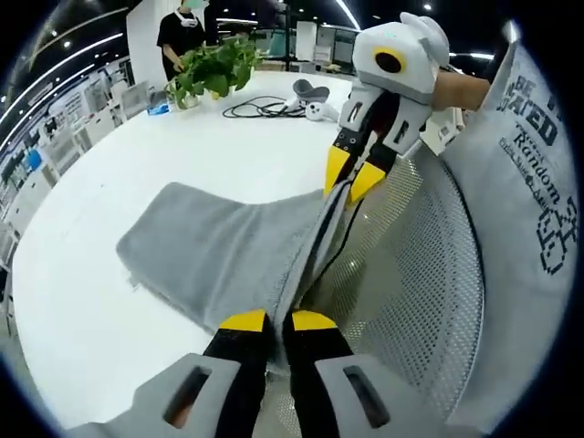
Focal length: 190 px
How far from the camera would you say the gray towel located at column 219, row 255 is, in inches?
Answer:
About 9.8 in
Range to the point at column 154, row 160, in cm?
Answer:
About 41.8 cm
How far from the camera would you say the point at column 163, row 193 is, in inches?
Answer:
About 12.1 in
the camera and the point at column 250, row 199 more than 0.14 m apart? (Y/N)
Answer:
Y
